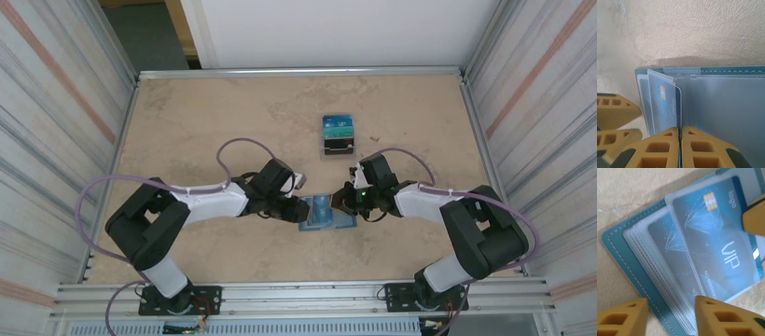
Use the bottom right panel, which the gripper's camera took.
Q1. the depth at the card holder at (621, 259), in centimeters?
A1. 8.6 cm

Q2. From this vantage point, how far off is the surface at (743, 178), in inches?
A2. 5.1 in

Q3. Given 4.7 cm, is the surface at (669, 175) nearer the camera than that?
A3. no

